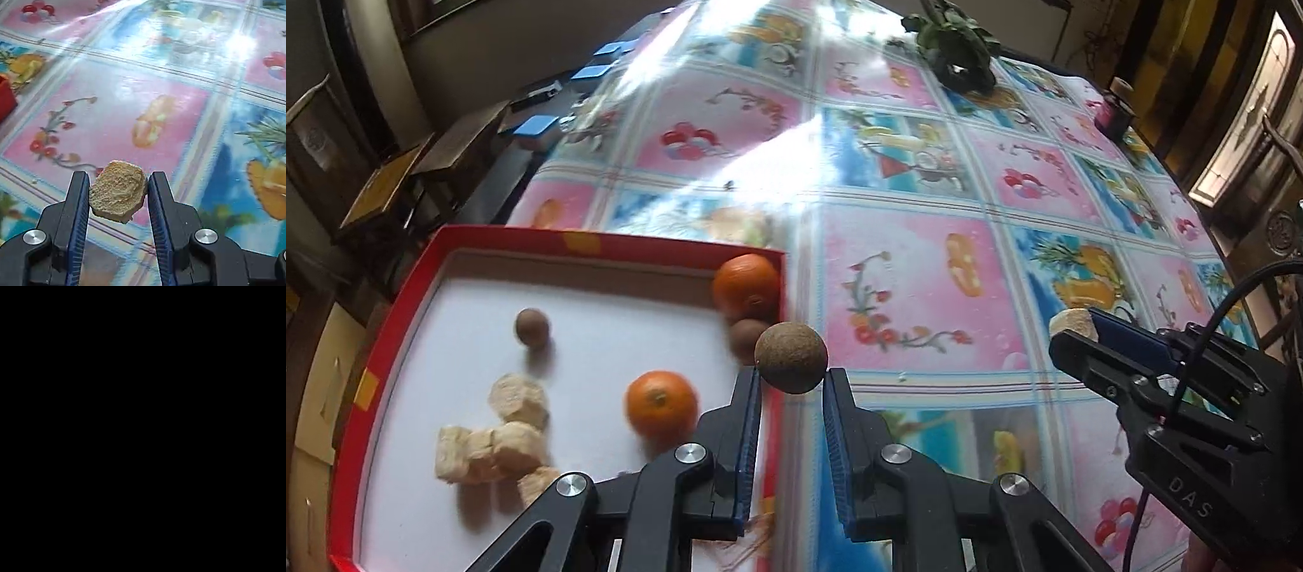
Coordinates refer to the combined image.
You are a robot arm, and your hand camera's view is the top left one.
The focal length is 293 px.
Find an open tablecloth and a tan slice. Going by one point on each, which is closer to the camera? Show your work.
Open tablecloth: at (205, 65), depth: about 25.1 cm
Tan slice: at (118, 195), depth: about 11.5 cm
Comparison: 11.5 < 25.1
Answer: tan slice
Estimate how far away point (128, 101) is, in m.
0.237
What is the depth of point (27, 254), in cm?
7.0
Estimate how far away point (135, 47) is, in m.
0.285
